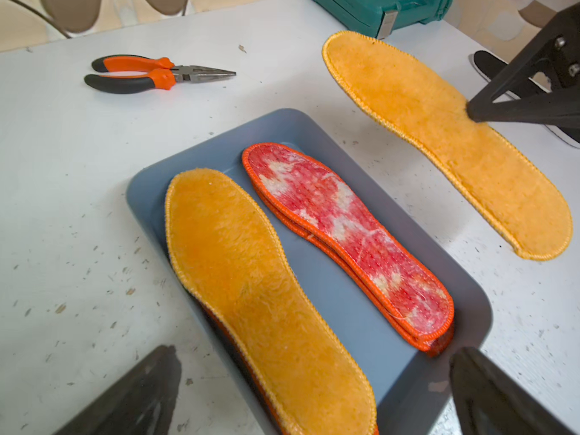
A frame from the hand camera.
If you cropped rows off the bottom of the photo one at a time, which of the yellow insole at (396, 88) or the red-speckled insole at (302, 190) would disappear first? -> The red-speckled insole
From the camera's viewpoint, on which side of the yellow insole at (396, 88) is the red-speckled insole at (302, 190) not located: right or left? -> Right
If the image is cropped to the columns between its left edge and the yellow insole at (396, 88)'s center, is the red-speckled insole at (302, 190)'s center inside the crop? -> Yes
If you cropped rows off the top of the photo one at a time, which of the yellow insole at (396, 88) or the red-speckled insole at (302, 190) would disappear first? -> The yellow insole
